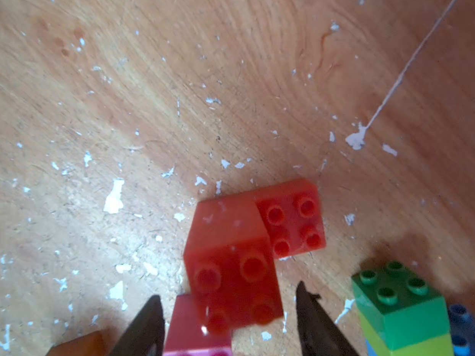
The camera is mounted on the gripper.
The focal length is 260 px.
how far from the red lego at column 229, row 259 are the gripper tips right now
2.0 cm

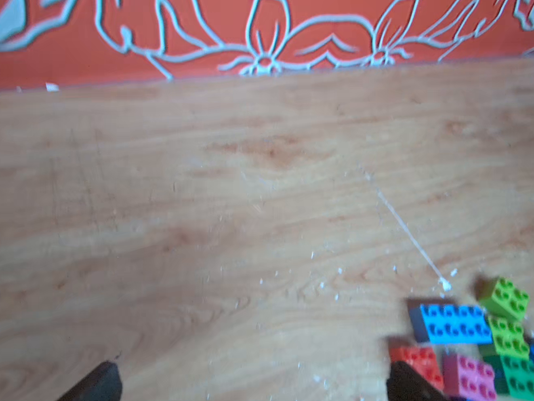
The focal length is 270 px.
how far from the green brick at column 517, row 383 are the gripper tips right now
27.4 cm

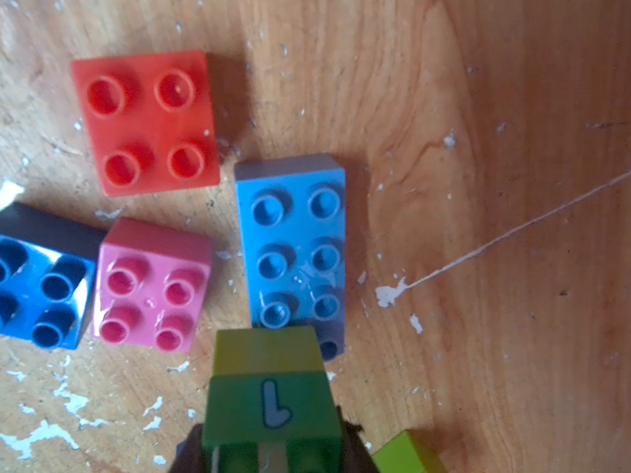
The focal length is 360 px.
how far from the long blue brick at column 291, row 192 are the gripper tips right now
6.4 cm

